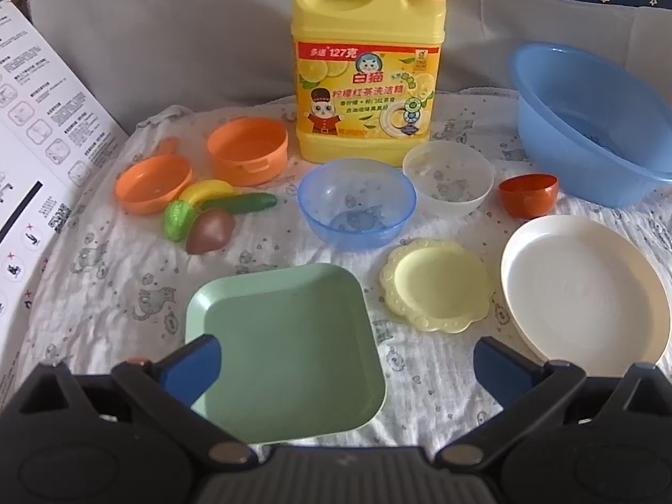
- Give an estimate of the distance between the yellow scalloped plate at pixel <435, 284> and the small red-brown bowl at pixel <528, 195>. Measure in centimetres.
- 13.4 centimetres
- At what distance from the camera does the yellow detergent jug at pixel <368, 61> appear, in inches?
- 13.8 inches
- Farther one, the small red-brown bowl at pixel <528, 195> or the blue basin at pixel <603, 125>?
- the blue basin
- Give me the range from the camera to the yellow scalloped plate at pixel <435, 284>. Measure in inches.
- 13.2 inches
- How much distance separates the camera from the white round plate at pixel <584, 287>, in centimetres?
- 33.0 centimetres
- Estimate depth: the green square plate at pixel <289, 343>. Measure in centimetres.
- 29.4 centimetres
